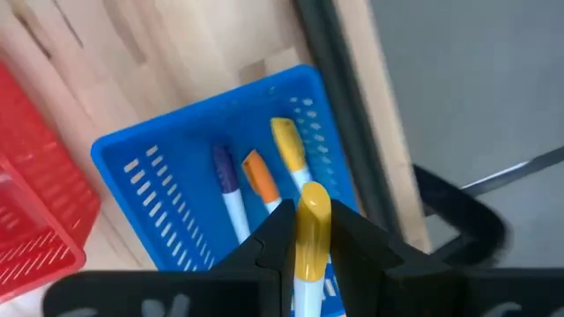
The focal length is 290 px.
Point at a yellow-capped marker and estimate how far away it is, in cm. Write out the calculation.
Location: (285, 131)
Endpoints: (281, 156), (303, 148)
Size in pixels = sqrt((303 - 281)**2 + (156 - 148)**2) = 23 px
True size ~ 1.5 cm
Distance = focal length * true size / size in pixels = 290 * 1.5 / 23 = 18.9 cm
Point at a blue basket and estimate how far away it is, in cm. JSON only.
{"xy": [153, 161], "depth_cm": 17.4}
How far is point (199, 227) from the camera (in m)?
0.209
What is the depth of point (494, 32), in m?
1.027
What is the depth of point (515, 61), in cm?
107.0
